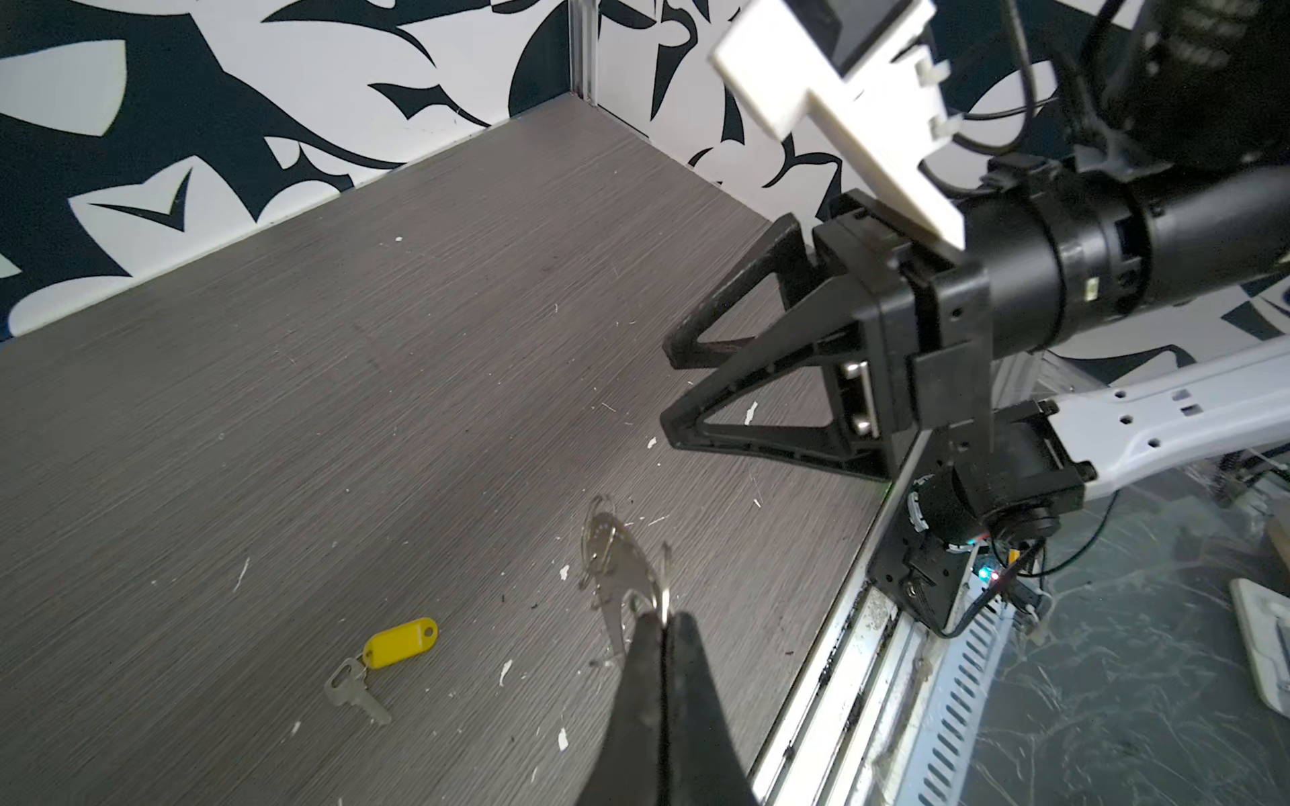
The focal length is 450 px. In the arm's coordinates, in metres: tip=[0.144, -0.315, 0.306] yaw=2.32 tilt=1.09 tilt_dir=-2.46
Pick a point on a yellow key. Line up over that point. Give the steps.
Yellow key: pixel (392, 653)
Where the gripper would land: (657, 645)
Error right in the picture ≈ -0.157 m
Error up in the picture ≈ 0.033 m
Picture right, in the arm's axes = (cos(yaw), sin(yaw)) = (cos(2.32), sin(2.32)) = (-0.681, 0.732)
Picture up, in the arm's axes = (-sin(yaw), cos(yaw)) = (-0.732, -0.681)
Move = error right · picture right + error up · picture up = -0.157 · (-0.681, 0.732) + 0.033 · (-0.732, -0.681) = (0.083, -0.137) m
Target = tip + move = (0.144, -0.315) + (0.083, -0.137) = (0.227, -0.452) m
Length of the move = √(0.083² + (-0.137)²) = 0.160 m
Already lined up (within 0.02 m)? 0.160 ≥ 0.02, so no
